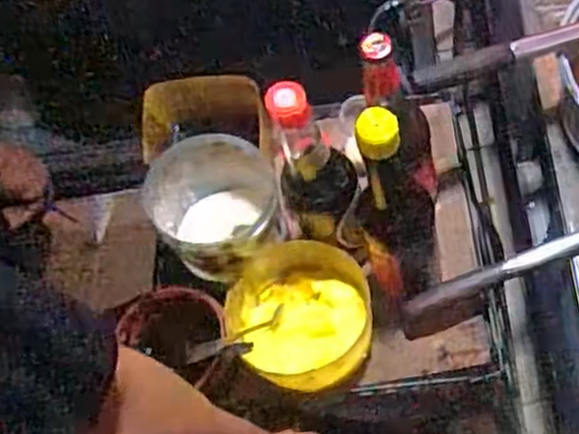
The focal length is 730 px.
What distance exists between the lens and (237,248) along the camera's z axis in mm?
719

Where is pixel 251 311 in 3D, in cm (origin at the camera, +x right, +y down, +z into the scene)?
(-3.4, 9.8, 78.4)

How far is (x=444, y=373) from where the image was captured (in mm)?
724

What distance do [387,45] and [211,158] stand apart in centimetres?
25.7

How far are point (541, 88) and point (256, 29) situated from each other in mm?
556

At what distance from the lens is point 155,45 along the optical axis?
1306 mm

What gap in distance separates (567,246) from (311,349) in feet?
0.94

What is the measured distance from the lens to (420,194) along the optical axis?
2.363ft

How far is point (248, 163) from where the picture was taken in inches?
31.32

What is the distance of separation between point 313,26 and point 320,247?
0.62 meters

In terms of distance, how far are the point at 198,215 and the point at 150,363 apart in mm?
313

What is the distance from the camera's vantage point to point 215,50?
1.30 m

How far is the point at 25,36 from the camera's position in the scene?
1.29m

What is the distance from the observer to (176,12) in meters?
1.25

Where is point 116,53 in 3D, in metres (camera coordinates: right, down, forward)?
(-0.275, -0.275, 1.323)

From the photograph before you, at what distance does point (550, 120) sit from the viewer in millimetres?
768

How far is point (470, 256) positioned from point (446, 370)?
0.14m

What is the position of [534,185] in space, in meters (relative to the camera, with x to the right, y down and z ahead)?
(0.331, -0.043, 0.943)
